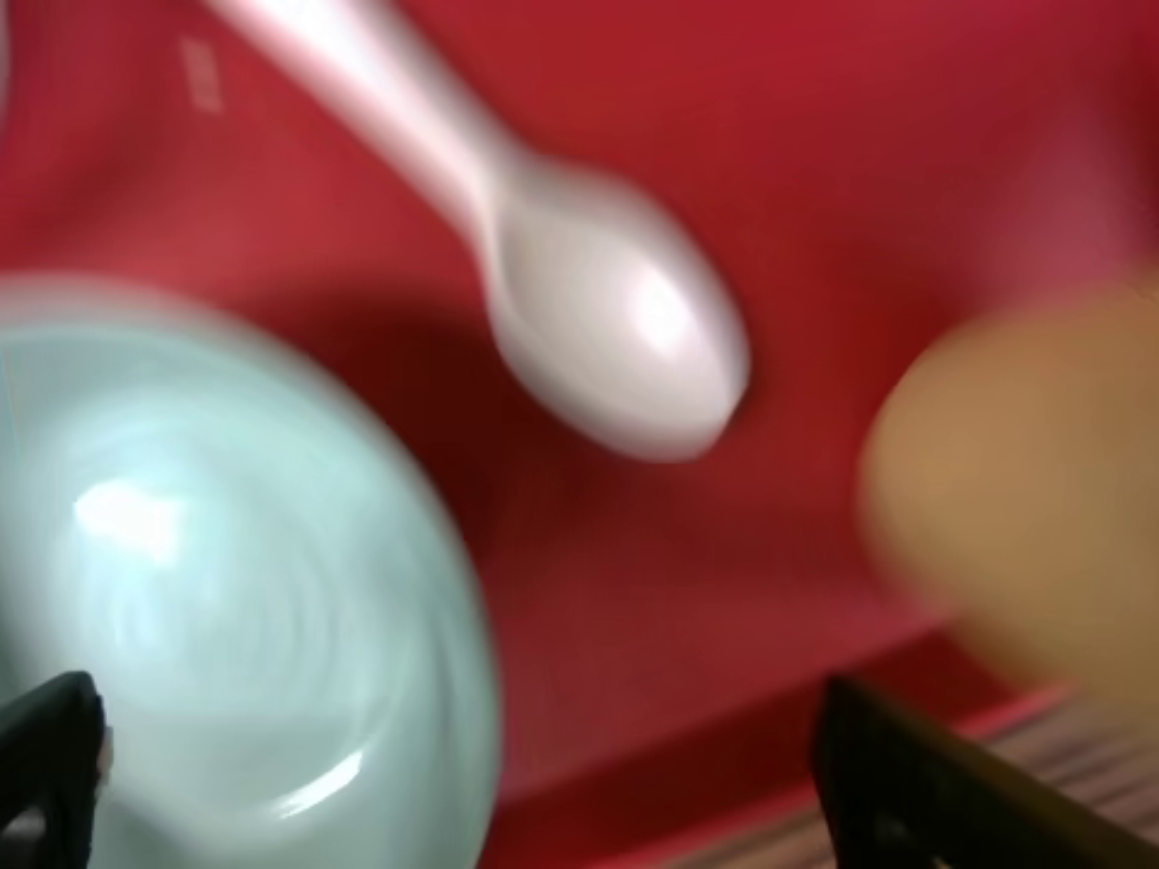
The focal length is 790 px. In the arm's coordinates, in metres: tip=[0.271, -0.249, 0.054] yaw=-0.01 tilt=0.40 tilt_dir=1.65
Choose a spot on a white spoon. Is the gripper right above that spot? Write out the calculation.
White spoon: pixel (621, 341)
Going straight down, the gripper lands at: (470, 592)
Offset right in the image ≈ 0.028 m
Offset up in the image ≈ 0.049 m
Image right, in the arm's axes = (cos(yaw), sin(yaw)) = (cos(-0.01), sin(-0.01)) = (1.000, -0.010)
Image up, in the arm's axes = (-sin(yaw), cos(yaw)) = (0.010, 1.000)
Move = offset right · image right + offset up · image up = 0.028 · (1.000, -0.010) + 0.049 · (0.010, 1.000) = (0.028, 0.049) m
New position = tip + move = (0.271, -0.249) + (0.028, 0.049) = (0.299, -0.200) m
Distance to move = √(0.028² + 0.049²) = 0.056 m
Lined up (within 0.02 m)? 0.056 ≥ 0.02, so no
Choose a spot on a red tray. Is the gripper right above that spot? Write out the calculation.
Red tray: pixel (923, 158)
Going straight down, the gripper lands at: (470, 592)
Offset right in the image ≈ 0.083 m
Offset up in the image ≈ 0.084 m
Image right, in the arm's axes = (cos(yaw), sin(yaw)) = (cos(-0.01), sin(-0.01)) = (1.000, -0.010)
Image up, in the arm's axes = (-sin(yaw), cos(yaw)) = (0.010, 1.000)
Move = offset right · image right + offset up · image up = 0.083 · (1.000, -0.010) + 0.084 · (0.010, 1.000) = (0.084, 0.083) m
New position = tip + move = (0.271, -0.249) + (0.084, 0.083) = (0.355, -0.166) m
Distance to move = √(0.084² + 0.083²) = 0.118 m
Lined up (within 0.02 m)? 0.118 ≥ 0.02, so no
